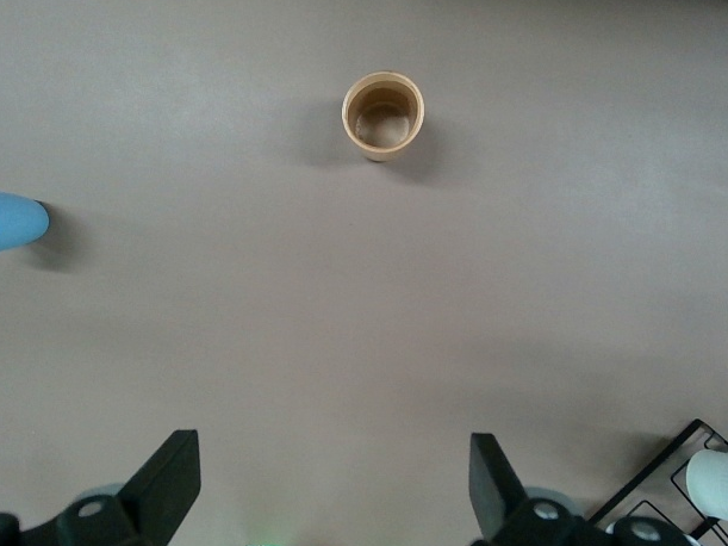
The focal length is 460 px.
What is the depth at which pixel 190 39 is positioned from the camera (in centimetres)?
57.5

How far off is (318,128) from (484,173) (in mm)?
220

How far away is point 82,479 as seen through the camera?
0.676m

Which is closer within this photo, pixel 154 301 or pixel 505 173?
pixel 505 173

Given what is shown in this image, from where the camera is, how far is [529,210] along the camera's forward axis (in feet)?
1.962

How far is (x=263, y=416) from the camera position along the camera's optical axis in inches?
25.71

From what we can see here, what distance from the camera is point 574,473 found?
655mm

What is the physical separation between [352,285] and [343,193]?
0.122 metres

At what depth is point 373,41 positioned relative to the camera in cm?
57.0

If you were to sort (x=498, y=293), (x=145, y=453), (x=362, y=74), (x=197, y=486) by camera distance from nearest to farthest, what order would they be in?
(x=197, y=486)
(x=362, y=74)
(x=498, y=293)
(x=145, y=453)

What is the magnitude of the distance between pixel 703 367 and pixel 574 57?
45.4cm

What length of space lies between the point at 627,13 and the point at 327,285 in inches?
19.87

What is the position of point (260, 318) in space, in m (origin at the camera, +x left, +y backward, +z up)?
(0.141, -0.630, -0.062)

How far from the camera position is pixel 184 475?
137mm

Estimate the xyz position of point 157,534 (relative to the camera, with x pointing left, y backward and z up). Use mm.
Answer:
(55, -122, -69)

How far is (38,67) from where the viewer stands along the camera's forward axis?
584 mm

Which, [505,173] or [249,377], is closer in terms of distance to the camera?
[505,173]

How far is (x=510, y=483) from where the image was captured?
0.383 feet

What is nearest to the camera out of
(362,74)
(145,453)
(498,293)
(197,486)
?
(197,486)

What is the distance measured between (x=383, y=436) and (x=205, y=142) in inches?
18.37

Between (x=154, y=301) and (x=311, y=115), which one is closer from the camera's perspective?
(x=311, y=115)

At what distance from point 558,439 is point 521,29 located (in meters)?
0.550

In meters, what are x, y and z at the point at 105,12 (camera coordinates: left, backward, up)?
(0.321, -0.572, 0.323)
